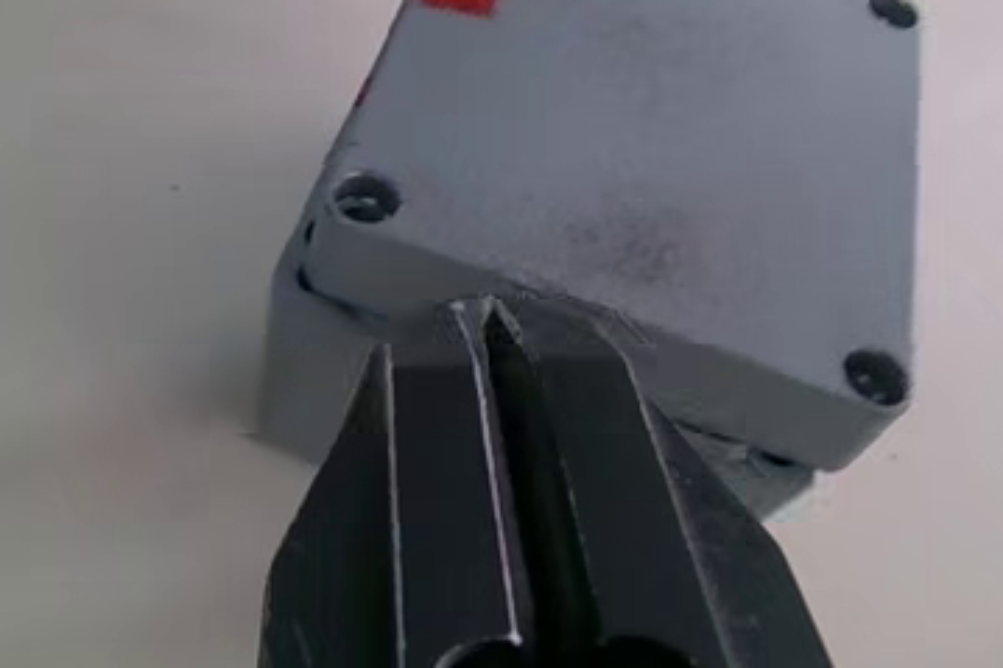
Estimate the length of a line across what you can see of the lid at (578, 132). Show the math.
Real size ≈ 6.7 cm
Endpoints: (379, 63), (911, 250)
Size in pixels = √((911 - 379)² + (250 - 63)²) = 564 px
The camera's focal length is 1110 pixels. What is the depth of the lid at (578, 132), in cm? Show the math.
Depth = focal length · real size / size in pixels = 1110 · 6.7 / 564 = 13.2 cm
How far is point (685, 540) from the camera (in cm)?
6.5
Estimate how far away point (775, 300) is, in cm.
12.2
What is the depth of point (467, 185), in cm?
12.4
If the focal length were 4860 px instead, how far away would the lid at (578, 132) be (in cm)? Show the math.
Depth = focal length · real size / size in pixels = 4860 · 6.7 / 564 = 57.7 cm
